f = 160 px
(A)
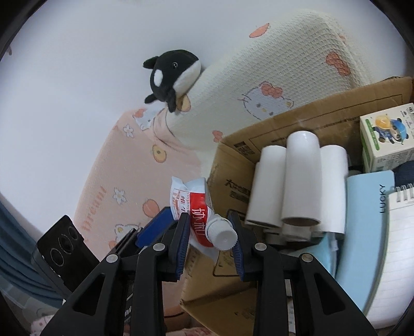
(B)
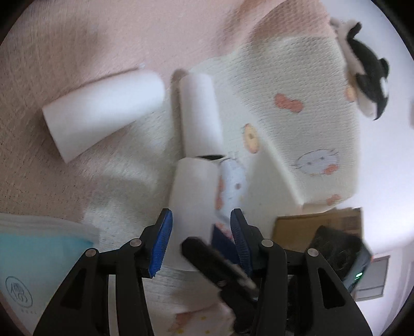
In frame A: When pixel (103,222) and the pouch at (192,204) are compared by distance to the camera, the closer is the pouch at (192,204).
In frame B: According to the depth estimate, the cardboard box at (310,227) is 25.4 cm from the camera.
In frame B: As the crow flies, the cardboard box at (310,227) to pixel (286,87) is 27.1 cm.
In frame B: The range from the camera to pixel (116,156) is 12.7 cm.
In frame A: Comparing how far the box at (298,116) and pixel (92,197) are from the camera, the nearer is the box at (298,116).
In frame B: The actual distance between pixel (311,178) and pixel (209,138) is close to 35.0 cm.
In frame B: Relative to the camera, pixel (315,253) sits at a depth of 6.2 cm.
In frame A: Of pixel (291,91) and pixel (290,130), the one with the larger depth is pixel (291,91).
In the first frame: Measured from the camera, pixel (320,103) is 12.1 cm away.
